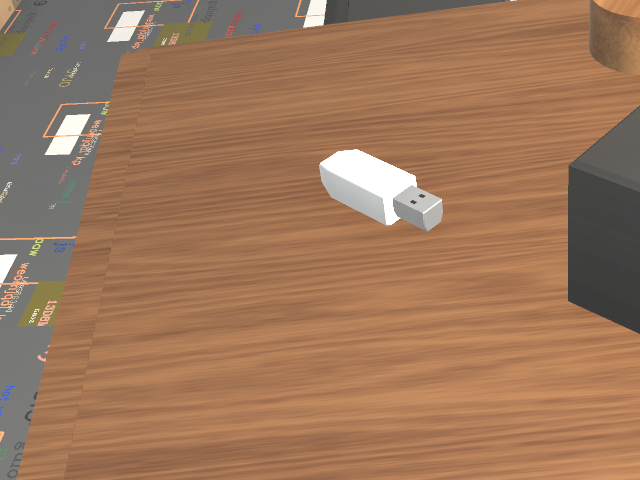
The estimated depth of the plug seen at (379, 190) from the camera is 32 cm.
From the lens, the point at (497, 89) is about 37 cm away.
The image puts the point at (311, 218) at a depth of 33 cm.
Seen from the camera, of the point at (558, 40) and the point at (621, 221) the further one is the point at (558, 40).
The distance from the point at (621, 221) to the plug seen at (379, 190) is 8 cm.
